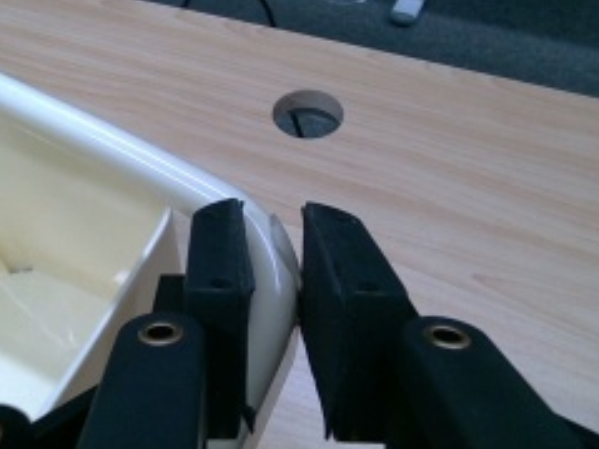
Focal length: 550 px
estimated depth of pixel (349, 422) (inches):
3.1
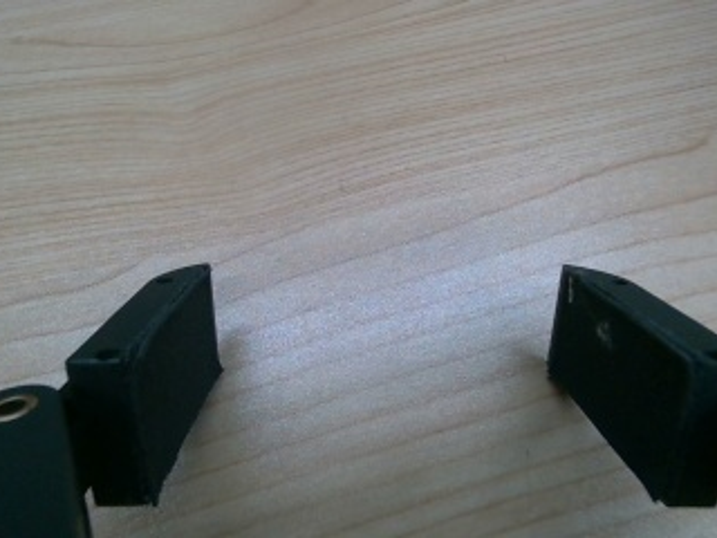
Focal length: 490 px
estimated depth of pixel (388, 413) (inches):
4.0
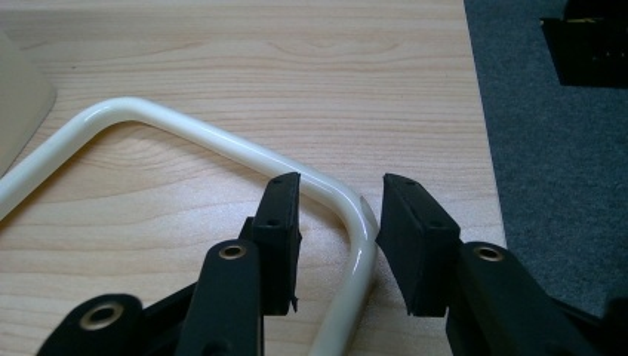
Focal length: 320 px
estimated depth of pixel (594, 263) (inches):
28.8
